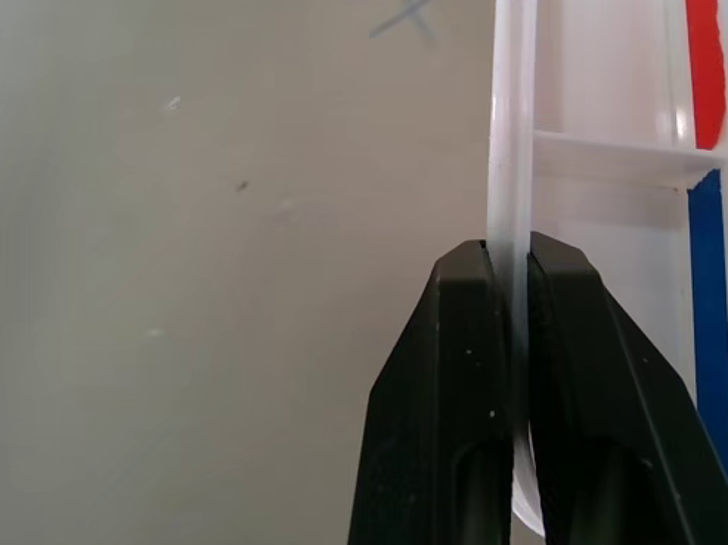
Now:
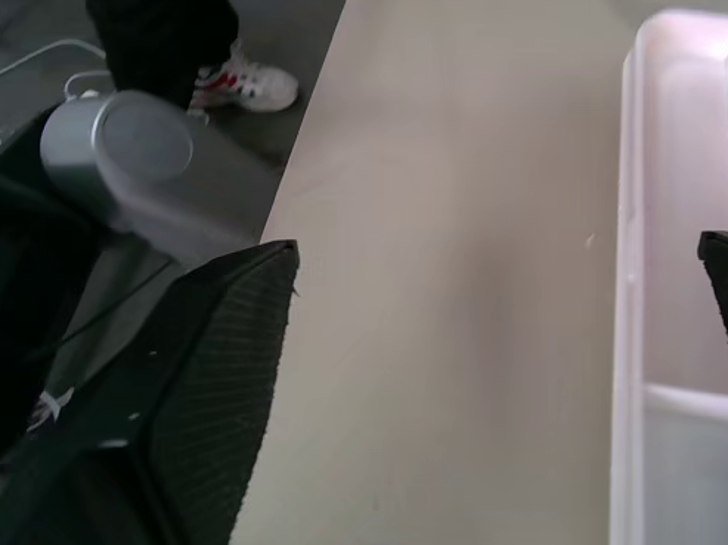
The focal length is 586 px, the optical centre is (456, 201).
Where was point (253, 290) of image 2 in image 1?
on the gripper
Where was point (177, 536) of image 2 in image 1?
on the gripper
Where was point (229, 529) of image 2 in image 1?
on the gripper
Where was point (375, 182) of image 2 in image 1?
out of view
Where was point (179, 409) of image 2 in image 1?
on the gripper
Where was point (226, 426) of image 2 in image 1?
on the gripper
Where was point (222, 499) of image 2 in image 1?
on the gripper
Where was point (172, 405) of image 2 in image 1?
on the gripper
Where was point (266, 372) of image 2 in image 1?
on the gripper
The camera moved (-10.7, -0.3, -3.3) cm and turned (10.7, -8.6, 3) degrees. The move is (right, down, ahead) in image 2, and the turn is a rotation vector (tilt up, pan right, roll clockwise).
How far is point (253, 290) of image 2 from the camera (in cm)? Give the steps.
Same point in image 1: it moves with the camera, so can't triangulate
Estimated depth: about 8.0 cm
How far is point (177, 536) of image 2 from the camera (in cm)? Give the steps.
Same point in image 1: it moves with the camera, so can't triangulate
Estimated depth: about 5.8 cm
